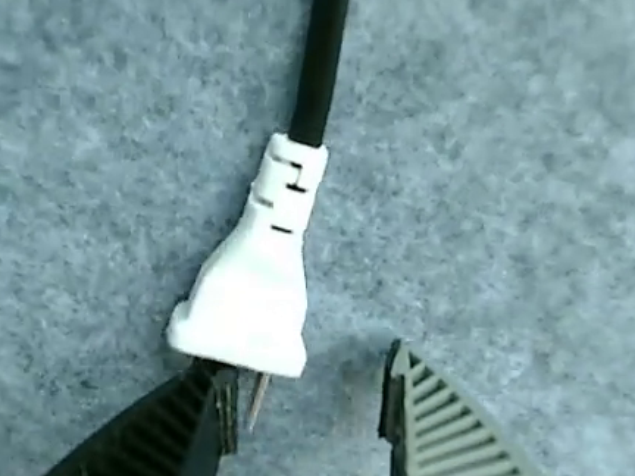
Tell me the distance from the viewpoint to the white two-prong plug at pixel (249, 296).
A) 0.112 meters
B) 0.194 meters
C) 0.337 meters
A) 0.112 meters
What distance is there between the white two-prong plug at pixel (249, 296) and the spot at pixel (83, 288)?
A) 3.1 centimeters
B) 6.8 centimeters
A) 3.1 centimeters
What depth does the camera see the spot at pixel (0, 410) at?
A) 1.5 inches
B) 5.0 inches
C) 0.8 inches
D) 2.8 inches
B) 5.0 inches
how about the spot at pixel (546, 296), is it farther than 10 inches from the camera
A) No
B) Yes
A) No
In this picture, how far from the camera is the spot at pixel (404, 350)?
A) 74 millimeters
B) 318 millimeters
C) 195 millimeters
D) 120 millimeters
D) 120 millimeters
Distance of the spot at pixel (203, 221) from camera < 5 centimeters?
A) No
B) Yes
A) No
